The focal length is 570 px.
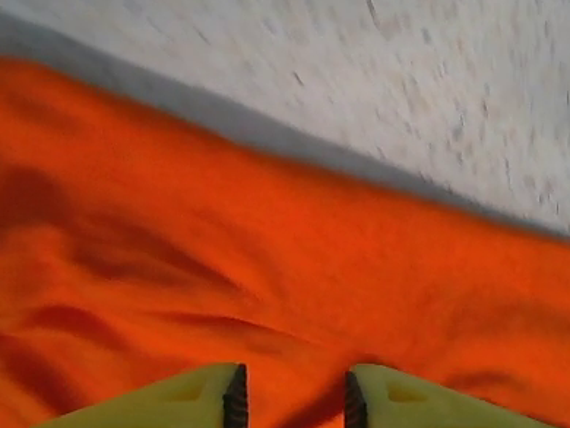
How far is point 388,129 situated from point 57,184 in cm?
11.3

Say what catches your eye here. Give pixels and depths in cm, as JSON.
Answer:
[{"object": "t-shirt", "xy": [256, 257], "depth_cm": 18.6}]

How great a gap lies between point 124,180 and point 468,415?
0.400 feet

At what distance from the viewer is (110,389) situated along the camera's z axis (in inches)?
7.07

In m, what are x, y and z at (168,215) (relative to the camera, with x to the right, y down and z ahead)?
(-0.035, 0.000, 0.173)

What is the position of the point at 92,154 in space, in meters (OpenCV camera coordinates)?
(-0.054, -0.017, 0.160)

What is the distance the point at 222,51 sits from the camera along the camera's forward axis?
0.580 ft

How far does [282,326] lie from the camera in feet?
0.643

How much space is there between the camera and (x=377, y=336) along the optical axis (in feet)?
0.698

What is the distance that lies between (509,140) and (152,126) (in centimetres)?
14.2

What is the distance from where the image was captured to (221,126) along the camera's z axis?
183 millimetres

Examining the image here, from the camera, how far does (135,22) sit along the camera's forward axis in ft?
0.543

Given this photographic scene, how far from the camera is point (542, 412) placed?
10.53 inches

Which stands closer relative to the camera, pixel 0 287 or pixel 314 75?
pixel 0 287

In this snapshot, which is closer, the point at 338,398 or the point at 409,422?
the point at 409,422

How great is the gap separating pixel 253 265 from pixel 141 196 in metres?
0.043

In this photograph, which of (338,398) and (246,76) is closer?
(246,76)

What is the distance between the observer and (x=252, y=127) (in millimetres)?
186
